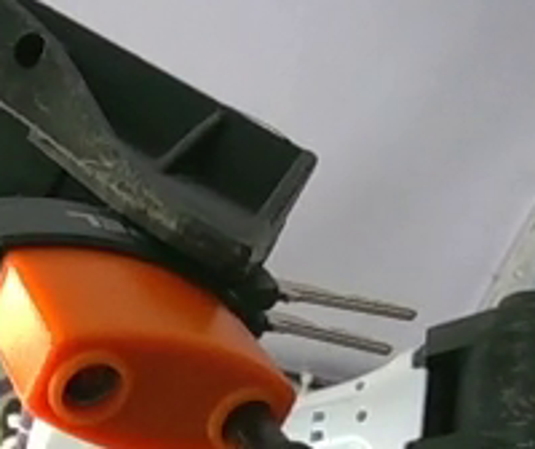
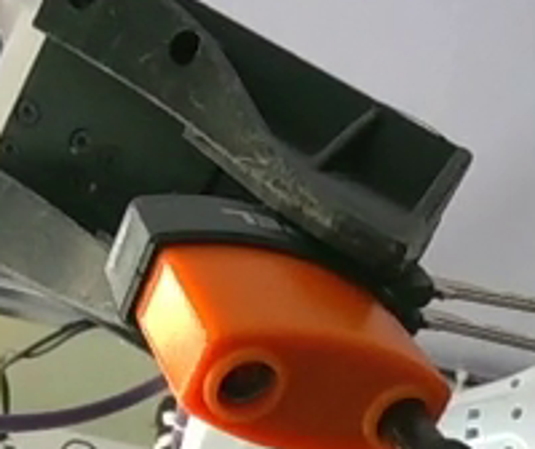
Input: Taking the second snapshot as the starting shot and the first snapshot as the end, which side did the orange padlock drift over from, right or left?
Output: right
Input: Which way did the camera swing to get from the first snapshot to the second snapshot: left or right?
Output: left
